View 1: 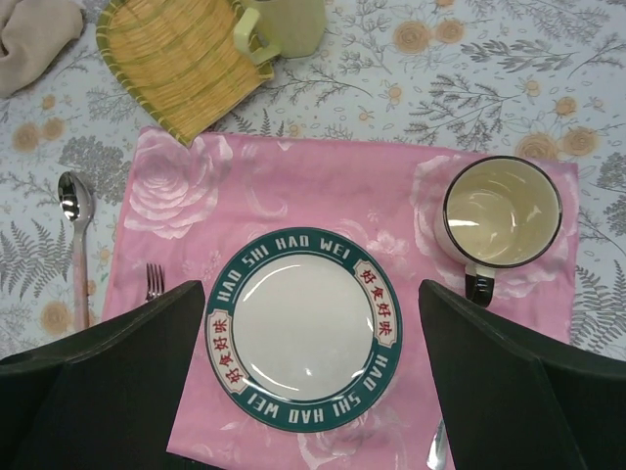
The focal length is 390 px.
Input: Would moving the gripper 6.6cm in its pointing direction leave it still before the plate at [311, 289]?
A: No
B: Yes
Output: B
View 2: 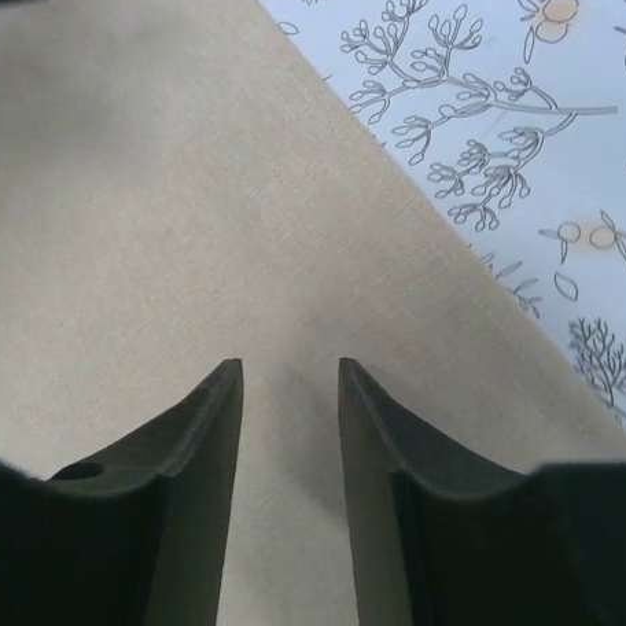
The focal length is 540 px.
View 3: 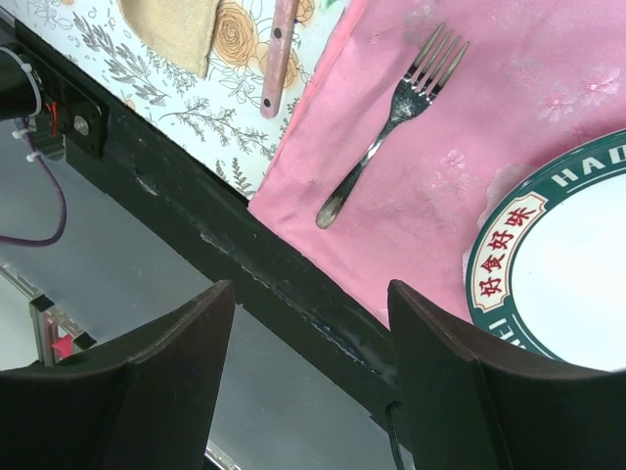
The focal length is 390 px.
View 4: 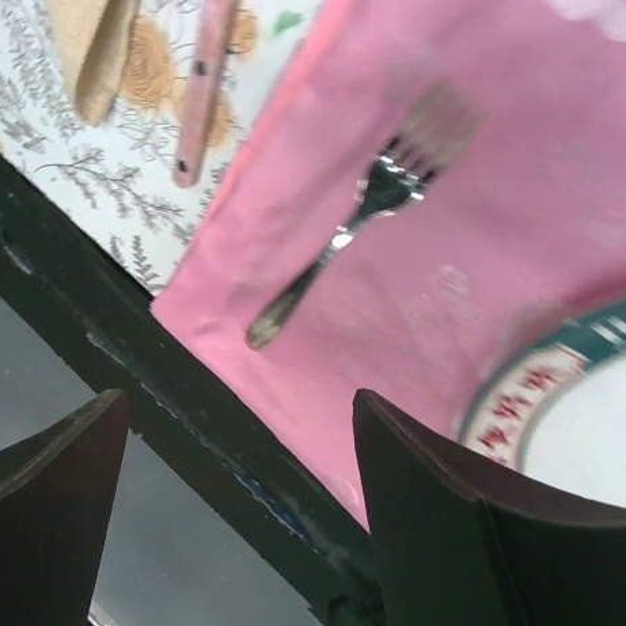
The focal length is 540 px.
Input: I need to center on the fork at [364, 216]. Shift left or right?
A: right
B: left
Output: A
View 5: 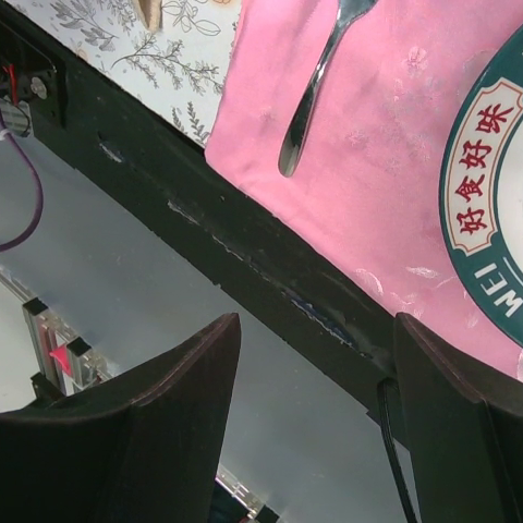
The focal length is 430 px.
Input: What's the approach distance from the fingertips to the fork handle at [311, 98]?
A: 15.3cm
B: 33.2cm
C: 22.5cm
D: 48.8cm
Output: A
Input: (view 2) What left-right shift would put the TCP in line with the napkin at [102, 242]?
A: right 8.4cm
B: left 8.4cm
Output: B
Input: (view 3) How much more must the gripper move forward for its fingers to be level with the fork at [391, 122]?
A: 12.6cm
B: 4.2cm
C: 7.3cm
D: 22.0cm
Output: A
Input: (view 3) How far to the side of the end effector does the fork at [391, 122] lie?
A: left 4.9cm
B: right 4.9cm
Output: B
